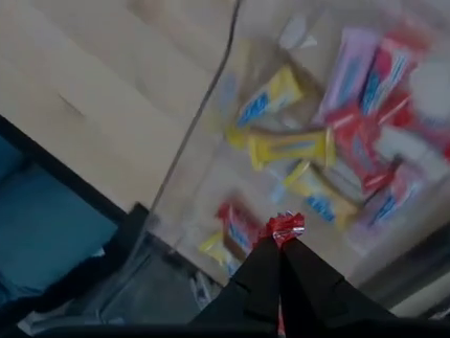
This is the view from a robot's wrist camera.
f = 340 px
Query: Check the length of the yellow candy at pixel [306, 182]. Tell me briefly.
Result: I'd say 2.4 inches.
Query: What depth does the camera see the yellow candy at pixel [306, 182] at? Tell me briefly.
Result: It's 10.1 inches away.
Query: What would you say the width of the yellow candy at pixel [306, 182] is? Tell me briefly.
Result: roughly 0.9 inches
